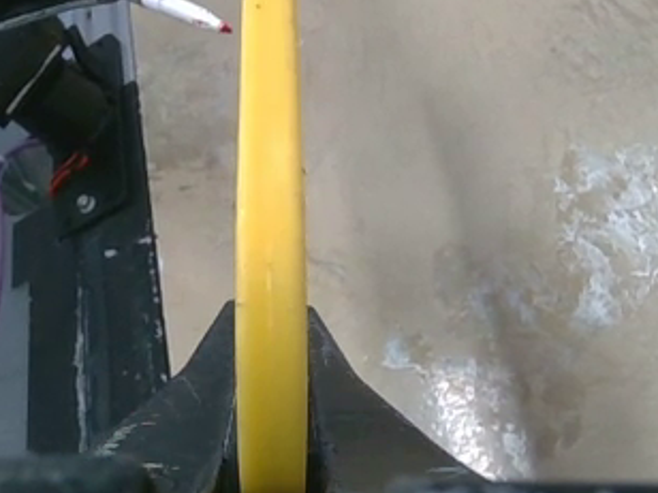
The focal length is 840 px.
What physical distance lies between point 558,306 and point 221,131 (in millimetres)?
286

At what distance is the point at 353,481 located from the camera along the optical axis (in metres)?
0.077

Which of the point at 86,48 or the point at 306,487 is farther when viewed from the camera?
the point at 86,48

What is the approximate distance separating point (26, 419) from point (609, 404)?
366 millimetres

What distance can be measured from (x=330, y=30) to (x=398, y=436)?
0.522m

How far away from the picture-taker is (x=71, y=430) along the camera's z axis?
1.709 ft

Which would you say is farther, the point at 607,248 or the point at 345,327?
the point at 345,327

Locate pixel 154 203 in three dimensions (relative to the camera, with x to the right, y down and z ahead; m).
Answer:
(-0.124, -0.030, 0.592)

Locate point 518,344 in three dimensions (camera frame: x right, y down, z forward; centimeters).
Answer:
(9.0, 4.7, 40.8)

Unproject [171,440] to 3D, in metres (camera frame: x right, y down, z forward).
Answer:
(-0.016, 0.020, 0.088)

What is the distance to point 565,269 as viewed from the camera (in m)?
0.414

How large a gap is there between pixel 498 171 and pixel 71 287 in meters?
0.308

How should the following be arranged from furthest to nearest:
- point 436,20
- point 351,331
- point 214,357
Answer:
point 436,20
point 351,331
point 214,357

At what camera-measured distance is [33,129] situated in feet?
2.019

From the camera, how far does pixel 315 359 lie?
0.390 ft

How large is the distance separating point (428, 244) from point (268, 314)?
0.391 m

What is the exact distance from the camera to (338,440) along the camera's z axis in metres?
0.090

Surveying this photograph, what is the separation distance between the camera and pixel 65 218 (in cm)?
62.2

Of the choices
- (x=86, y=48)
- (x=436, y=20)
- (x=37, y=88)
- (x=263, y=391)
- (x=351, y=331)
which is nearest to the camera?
(x=263, y=391)

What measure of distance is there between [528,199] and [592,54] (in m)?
0.093

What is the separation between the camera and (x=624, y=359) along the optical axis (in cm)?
38.0

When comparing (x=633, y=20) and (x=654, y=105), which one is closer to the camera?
(x=654, y=105)

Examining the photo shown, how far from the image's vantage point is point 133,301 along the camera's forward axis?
1.809 ft
